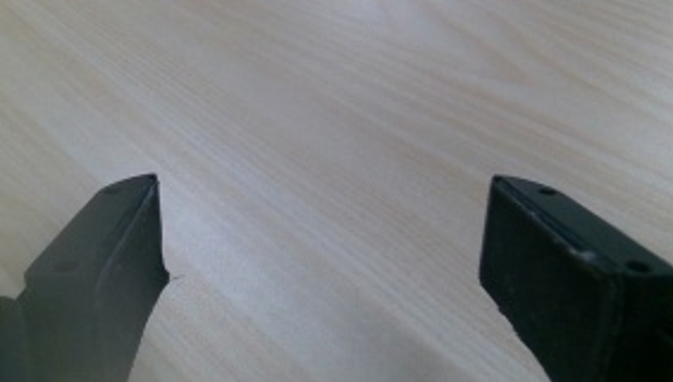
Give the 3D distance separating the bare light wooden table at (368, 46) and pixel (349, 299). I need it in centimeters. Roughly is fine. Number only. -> 11
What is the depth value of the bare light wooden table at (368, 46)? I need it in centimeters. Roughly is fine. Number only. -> 21
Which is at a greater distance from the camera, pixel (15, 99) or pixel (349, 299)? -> pixel (15, 99)
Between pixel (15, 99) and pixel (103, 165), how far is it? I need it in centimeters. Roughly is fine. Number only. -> 6
